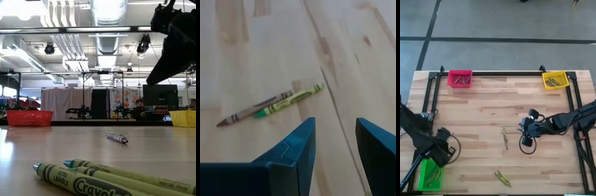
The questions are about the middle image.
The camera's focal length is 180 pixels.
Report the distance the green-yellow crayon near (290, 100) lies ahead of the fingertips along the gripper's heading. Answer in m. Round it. It's 0.11 metres.
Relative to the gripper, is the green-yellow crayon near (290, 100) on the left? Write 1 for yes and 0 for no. 1
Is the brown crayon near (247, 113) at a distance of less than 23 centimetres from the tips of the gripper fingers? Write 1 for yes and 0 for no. 1
